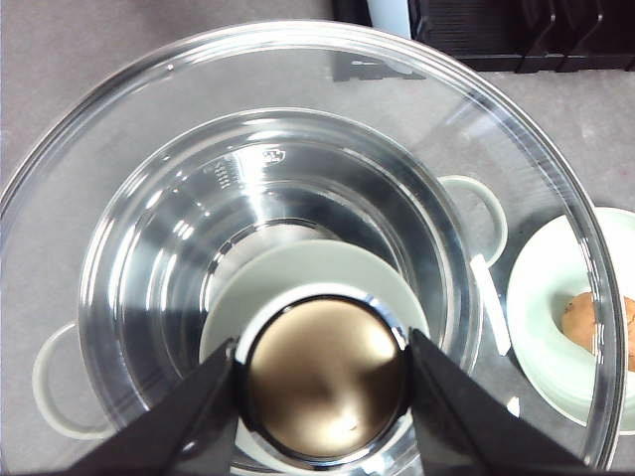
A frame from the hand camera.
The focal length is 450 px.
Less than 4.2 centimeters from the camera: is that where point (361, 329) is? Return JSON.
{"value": false}

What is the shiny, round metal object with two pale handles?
A metal cooking pot

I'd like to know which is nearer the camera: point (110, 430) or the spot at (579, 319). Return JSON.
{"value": "point (110, 430)"}

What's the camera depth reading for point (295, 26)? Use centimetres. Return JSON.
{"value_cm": 16.3}

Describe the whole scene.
A gripper holds a clear lid by its round, brownish knob above a shiny metal pot with pale green handles, and a pale green round item is visible inside the pot. To the right is a pale green dish with brownish food on it. A black object with slots sits at the top, and everything rests on a grey surface.

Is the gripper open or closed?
The gripper is closed around a round knob.

